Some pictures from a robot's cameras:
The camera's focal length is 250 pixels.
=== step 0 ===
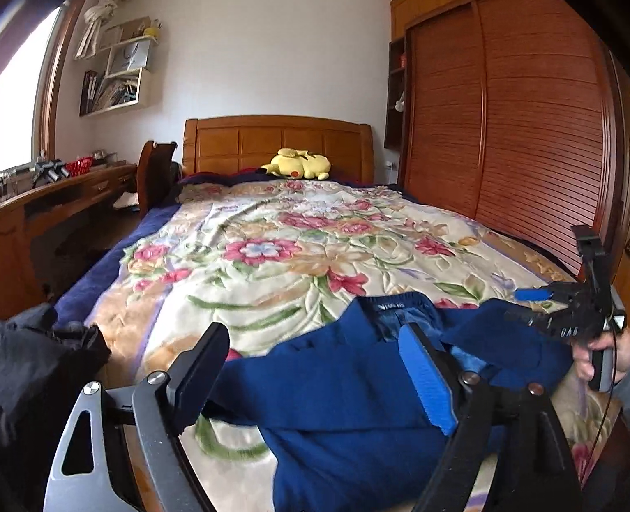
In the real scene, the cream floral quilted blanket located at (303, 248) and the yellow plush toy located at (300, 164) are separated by 1045 mm, point to point.
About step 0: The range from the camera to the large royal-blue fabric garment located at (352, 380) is 242 mm.
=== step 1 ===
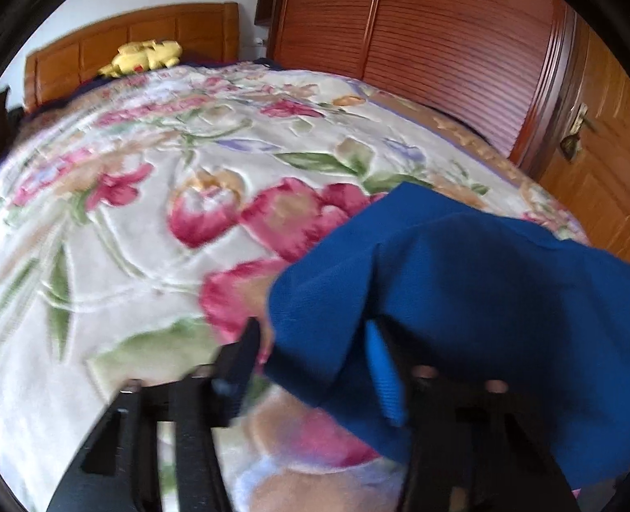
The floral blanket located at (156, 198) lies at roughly 217 mm from the camera.
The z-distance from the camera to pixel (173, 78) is 810 mm.
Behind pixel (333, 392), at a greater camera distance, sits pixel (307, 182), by 170 mm.
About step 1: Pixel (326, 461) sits 95 mm from the camera.
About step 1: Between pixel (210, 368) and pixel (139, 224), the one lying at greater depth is pixel (139, 224).
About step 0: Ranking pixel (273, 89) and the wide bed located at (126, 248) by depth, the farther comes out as pixel (273, 89).
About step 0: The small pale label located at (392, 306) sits 413 mm from the camera.
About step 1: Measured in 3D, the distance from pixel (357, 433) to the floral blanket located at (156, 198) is 259 mm.
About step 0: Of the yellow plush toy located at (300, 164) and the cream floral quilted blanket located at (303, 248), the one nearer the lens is the cream floral quilted blanket.
